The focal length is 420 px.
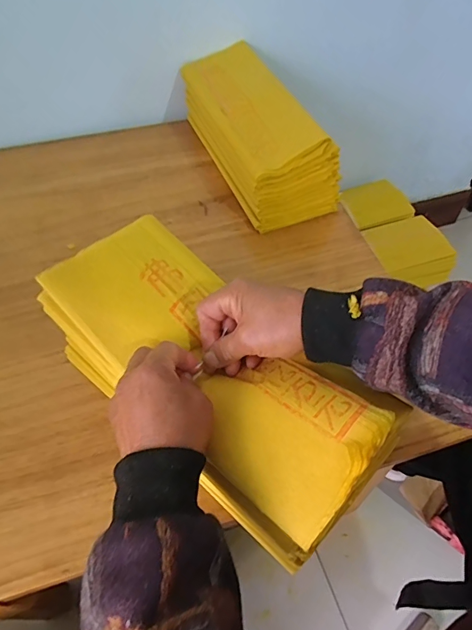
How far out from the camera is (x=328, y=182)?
0.58 meters

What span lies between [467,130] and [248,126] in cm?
73.2

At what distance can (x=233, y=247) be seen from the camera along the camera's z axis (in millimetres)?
578

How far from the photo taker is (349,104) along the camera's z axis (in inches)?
41.84

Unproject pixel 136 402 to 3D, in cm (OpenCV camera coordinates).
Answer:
(-6.9, 6.1, 29.6)

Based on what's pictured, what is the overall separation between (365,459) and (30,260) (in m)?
0.50

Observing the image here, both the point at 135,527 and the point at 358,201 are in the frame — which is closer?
the point at 135,527

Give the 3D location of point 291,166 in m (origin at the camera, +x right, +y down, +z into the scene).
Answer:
(0.072, -0.188, 0.549)

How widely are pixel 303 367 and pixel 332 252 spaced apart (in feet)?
0.86

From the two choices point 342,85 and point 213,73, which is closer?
point 213,73

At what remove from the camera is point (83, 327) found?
375 millimetres

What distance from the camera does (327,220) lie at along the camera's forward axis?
1.995 feet

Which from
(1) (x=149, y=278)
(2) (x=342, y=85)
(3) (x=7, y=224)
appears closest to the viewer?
(1) (x=149, y=278)

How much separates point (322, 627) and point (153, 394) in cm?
64.5

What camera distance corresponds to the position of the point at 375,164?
1132 millimetres

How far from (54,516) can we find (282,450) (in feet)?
0.78

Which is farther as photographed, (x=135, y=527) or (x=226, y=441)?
(x=226, y=441)

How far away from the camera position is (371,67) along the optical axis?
1.01 meters

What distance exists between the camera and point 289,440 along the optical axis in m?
0.30

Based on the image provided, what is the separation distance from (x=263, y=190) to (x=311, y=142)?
8.2 cm

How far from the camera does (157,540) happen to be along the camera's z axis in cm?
23.1

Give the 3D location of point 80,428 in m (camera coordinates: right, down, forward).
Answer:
(-0.159, 0.117, 0.437)

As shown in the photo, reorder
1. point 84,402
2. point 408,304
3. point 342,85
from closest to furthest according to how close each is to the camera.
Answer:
point 408,304 → point 84,402 → point 342,85
